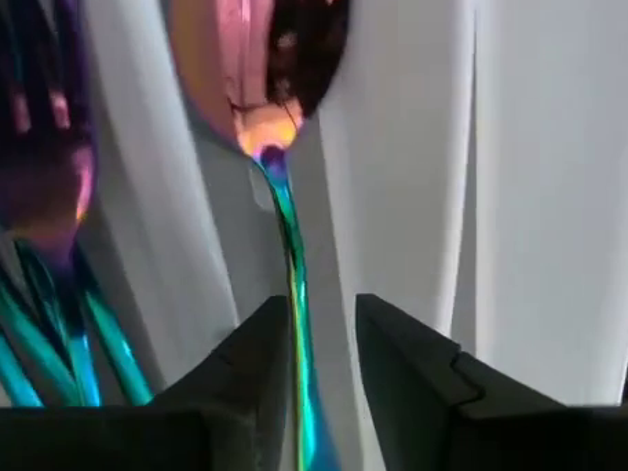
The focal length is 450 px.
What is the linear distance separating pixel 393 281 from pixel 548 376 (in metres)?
0.075

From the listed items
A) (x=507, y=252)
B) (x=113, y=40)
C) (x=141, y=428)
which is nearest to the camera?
(x=141, y=428)

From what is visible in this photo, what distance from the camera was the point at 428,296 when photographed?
167mm

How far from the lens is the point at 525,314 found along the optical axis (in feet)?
0.574

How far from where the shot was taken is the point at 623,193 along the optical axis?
13.2 cm

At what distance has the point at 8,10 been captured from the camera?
0.079m

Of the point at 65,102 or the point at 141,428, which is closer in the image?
the point at 141,428

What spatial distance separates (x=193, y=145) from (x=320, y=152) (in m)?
0.037

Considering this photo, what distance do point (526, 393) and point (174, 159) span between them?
86 millimetres

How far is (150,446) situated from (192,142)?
0.278 ft

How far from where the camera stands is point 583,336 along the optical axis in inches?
6.20

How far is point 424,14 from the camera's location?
0.127 metres

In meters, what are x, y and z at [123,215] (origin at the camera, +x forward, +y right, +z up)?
(0.104, -0.046, 0.005)

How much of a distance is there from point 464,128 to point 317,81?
0.196 ft

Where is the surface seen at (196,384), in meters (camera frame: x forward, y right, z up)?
(0.062, -0.017, -0.021)

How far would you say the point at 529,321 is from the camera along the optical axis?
0.174m

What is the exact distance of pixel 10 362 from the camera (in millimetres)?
96

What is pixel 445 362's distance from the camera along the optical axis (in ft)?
0.240

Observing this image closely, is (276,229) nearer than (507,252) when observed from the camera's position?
Yes

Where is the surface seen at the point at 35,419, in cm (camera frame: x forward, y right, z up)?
(3.3, -2.2, -1.4)

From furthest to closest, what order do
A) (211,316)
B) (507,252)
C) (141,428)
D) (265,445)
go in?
(507,252) → (211,316) → (265,445) → (141,428)

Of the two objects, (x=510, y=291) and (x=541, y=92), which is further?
(x=510, y=291)
